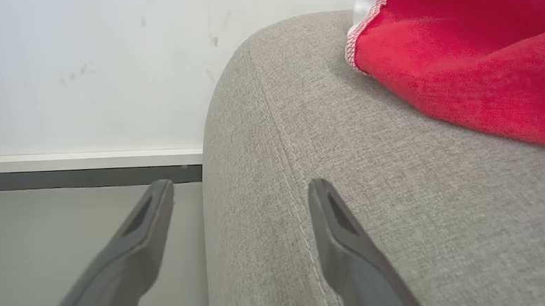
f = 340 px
Depth estimate for the red garment located at (x=503, y=42), please.
=> Its depth is about 6.0 inches.
Is the gap between the camera and the pale skirting board located at (x=1, y=163) smaller than 9 inches?
=> no
Given the white wall located at (x=15, y=29) and the seat located at (x=503, y=266), return the one farther from the camera.
=> The farther one is the white wall.
The point at (x=449, y=220) and the point at (x=95, y=109): which of them is farther from the lens?
=> The point at (x=95, y=109).
How far is the point at (x=394, y=227) from where the picture was taken?
=> I'd say 4.7 inches.
